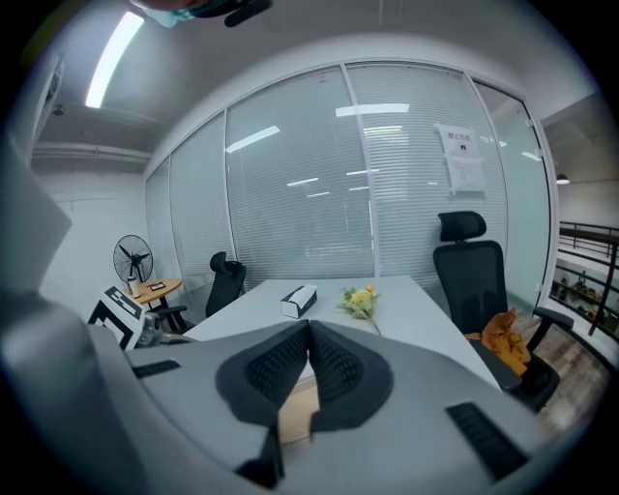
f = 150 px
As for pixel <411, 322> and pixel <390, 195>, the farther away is pixel <390, 195>.
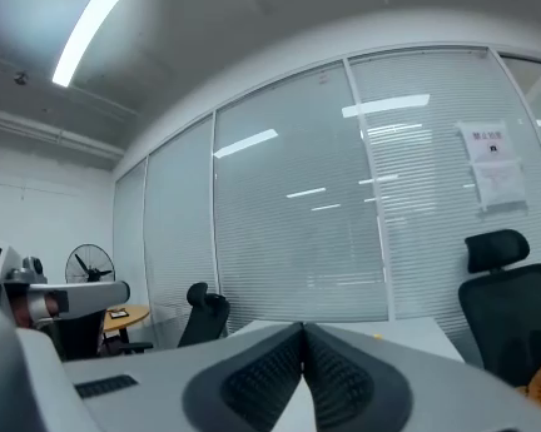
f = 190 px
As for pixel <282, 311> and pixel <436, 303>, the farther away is pixel <282, 311>.
